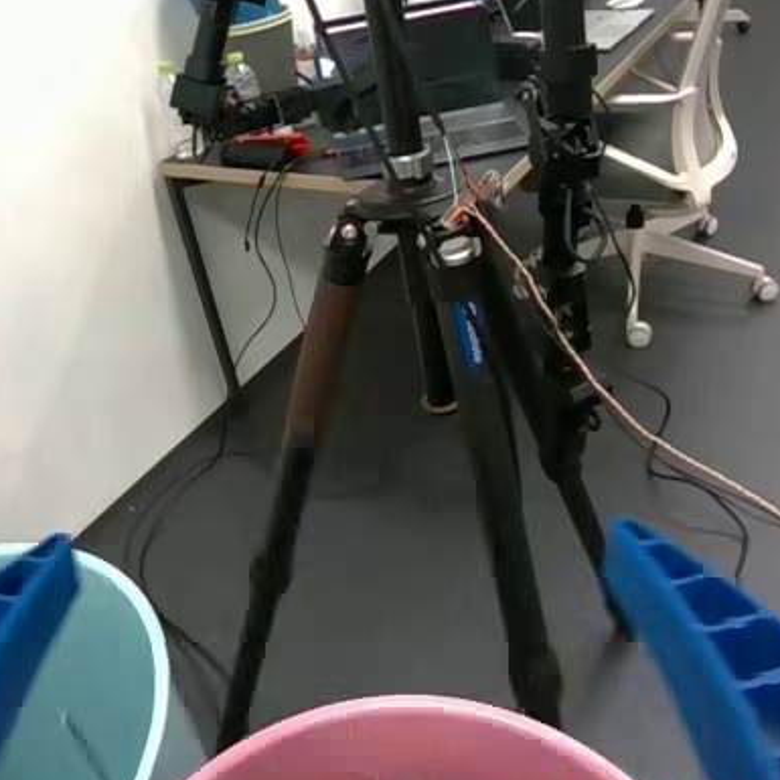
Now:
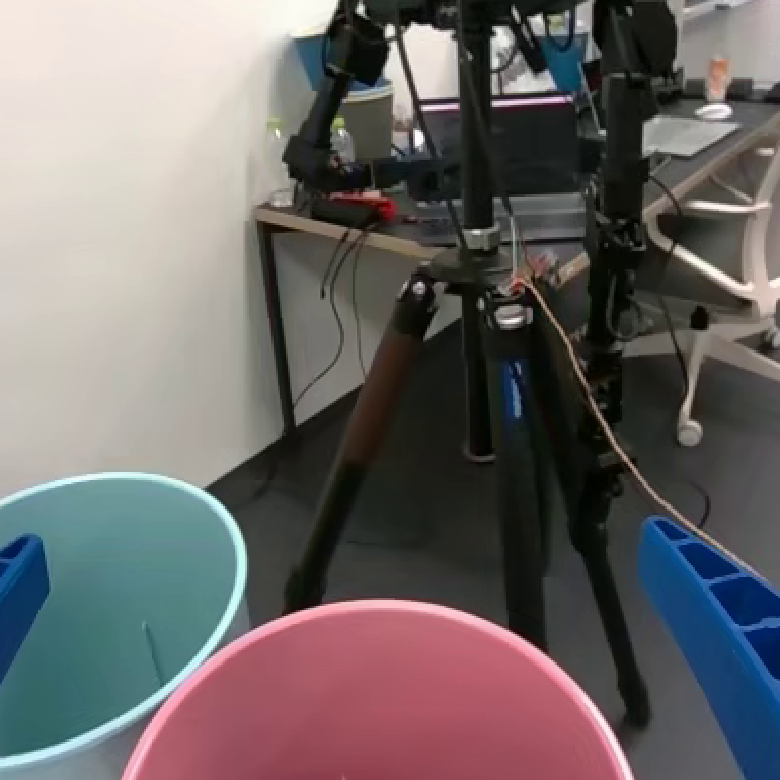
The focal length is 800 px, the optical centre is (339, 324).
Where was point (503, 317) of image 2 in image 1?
[448, 252]
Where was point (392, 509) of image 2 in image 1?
[352, 457]
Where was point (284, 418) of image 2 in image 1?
[227, 380]
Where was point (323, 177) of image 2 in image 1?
[221, 117]
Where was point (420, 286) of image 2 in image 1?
[349, 230]
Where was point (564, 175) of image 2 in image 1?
[483, 86]
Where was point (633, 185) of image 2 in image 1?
[580, 81]
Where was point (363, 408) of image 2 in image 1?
[306, 375]
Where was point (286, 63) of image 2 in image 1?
[171, 0]
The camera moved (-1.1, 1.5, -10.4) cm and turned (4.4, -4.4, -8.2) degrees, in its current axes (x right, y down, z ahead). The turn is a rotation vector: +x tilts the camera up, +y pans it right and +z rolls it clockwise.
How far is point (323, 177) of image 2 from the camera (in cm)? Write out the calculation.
Same point in image 1: (221, 117)
Lens distortion: small
With the camera's turn undone = (221, 117) rotated by (-4.4, 4.4, 8.2) degrees = (310, 172)
Parallax in x = 310 - 323 = -13 px
Pixels from centre = 310 - 339 = -29 px
Depth = (focal length * move right - pixels from centre * move ahead) / parallax = (800 * (-1.1) - (-29) * (-10.4)) / (-13) = (-880 - 301.6) / (-13) = -1181.6 / (-13) = 90.9 cm
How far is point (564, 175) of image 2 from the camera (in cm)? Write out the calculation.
Same point in image 1: (483, 86)
Lens distortion: small
With the camera's turn undone = (483, 86) rotated by (-4.4, 4.4, 8.2) degrees = (572, 175)
Parallax in x = 572 - 564 = 8 px, too small to triangulate
Depth: about 180.5 cm
